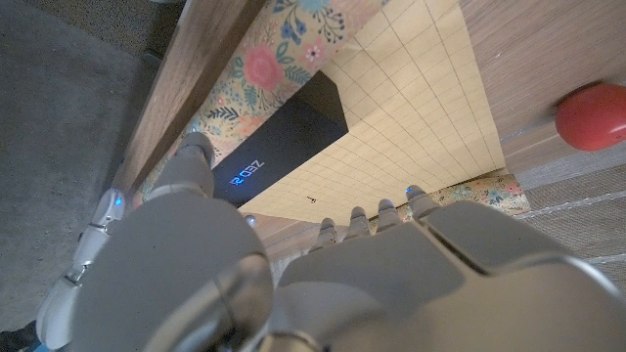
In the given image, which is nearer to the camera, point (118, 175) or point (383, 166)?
point (118, 175)

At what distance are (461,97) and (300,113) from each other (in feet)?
0.73

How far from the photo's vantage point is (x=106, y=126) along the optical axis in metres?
0.90

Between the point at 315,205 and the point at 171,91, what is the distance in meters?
0.37

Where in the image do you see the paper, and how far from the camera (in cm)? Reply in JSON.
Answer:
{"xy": [421, 108], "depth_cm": 27.2}

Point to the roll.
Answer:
(263, 72)

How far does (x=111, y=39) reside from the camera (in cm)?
97.2

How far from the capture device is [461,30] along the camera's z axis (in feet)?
0.63

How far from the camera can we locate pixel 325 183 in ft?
1.37

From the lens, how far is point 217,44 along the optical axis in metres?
0.17

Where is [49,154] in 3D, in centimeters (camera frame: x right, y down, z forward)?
(-88.8, -8.7, 74.7)

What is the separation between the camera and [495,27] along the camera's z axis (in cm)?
19.5

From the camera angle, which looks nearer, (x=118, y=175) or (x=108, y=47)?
(x=118, y=175)

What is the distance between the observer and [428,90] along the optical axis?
0.25 meters

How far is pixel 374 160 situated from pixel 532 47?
21.1 cm

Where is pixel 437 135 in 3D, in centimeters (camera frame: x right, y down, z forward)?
(19.8, -6.5, 33.3)

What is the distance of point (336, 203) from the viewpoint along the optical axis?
523 mm

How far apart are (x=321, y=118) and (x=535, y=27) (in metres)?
0.22

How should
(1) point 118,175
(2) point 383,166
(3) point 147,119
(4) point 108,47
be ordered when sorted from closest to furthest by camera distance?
(3) point 147,119 < (1) point 118,175 < (2) point 383,166 < (4) point 108,47
